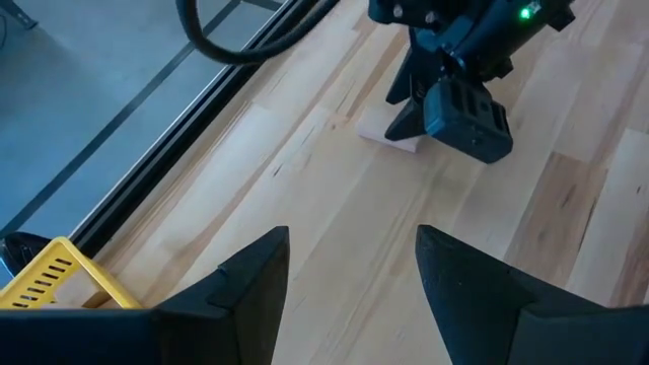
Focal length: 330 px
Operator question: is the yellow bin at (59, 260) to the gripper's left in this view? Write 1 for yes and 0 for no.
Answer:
1
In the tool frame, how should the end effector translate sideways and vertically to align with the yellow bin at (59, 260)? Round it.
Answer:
left: 23 cm, down: 9 cm
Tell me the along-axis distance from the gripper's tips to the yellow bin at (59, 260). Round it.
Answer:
approx. 13 cm
